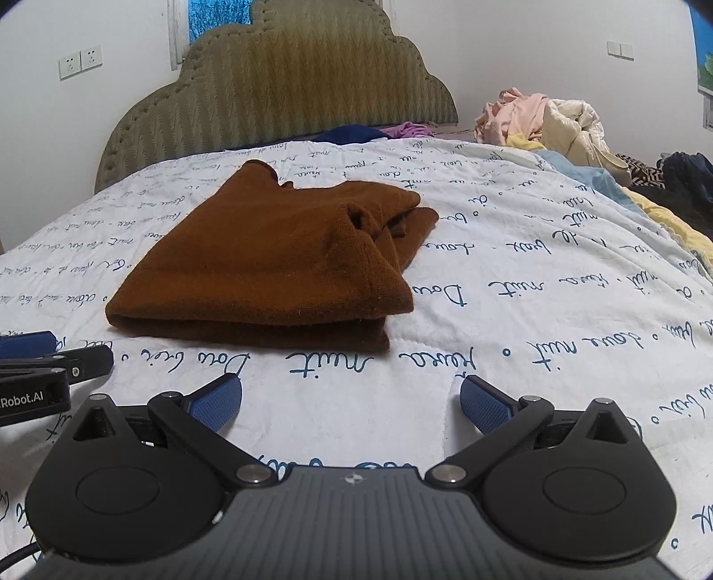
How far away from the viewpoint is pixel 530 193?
0.357 meters

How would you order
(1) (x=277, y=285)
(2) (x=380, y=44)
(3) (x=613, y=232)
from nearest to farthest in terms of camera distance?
(1) (x=277, y=285)
(3) (x=613, y=232)
(2) (x=380, y=44)

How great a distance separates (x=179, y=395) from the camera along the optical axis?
0.089 meters

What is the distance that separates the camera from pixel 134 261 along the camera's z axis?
29.1 cm

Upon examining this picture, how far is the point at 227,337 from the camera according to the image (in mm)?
185

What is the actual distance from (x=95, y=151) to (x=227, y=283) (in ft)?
3.796

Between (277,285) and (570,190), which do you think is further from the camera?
(570,190)

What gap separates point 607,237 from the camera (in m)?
0.253

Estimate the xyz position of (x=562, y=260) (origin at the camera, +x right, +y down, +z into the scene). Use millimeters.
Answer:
(175, -31, 236)

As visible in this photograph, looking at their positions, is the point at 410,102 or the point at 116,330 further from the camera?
the point at 410,102

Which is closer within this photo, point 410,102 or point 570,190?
point 570,190

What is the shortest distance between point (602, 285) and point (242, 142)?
4.255 feet

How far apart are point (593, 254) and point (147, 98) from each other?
1291mm

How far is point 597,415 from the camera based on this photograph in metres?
0.068

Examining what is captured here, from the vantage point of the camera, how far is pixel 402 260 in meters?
0.239

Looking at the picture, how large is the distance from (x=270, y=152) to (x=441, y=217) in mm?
454

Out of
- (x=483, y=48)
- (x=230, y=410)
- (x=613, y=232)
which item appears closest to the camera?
(x=230, y=410)

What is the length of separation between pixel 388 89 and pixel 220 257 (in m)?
1.712

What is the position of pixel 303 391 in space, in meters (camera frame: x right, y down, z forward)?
(-0.023, 0.045, 0.155)

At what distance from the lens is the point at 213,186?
0.484m

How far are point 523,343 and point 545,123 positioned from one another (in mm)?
796

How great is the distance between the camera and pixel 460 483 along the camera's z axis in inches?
2.10

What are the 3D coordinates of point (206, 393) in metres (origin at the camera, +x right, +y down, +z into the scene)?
(-0.048, 0.032, 0.099)
